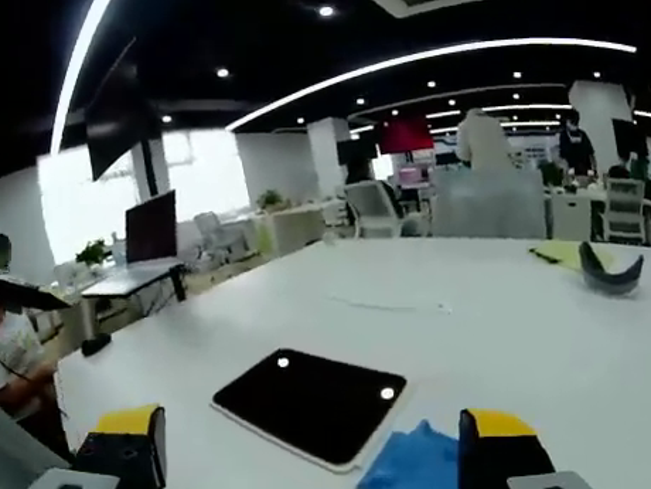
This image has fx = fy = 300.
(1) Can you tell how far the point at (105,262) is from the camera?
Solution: I'd say 2.5 m.
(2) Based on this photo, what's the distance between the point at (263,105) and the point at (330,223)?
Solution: ~2.4 m
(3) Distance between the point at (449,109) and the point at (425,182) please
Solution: About 4.4 m apart.
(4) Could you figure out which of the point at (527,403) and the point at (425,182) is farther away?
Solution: The point at (425,182), I'd say.
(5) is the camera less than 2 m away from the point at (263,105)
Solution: No
